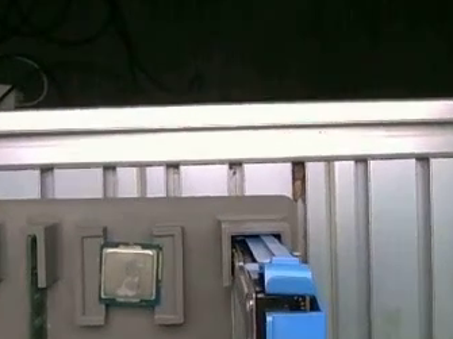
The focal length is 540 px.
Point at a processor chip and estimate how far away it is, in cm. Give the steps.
Location: (130, 268)
Edge pixels: (130, 243), (130, 304)
Size in pixels = 304 - 243 = 61 px
Physical size ~ 3.7 cm
Depth = focal length * physical size / size in pixels = 540 * 3.7 / 61 = 32.8 cm
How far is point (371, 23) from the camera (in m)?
1.173
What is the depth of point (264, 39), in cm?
117.1
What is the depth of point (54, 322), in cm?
32.7
